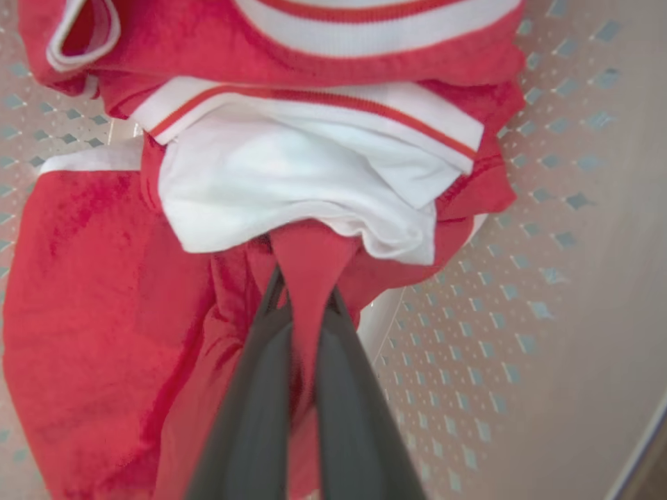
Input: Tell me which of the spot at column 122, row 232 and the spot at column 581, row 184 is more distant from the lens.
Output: spot at column 122, row 232
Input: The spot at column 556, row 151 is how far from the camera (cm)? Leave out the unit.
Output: 12.1
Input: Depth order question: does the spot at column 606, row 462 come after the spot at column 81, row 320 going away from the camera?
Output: nope
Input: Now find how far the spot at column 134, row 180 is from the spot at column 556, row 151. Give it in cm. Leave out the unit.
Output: 17.8
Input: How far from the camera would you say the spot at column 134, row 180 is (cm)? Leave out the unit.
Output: 15.7
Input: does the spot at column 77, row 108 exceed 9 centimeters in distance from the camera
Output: yep
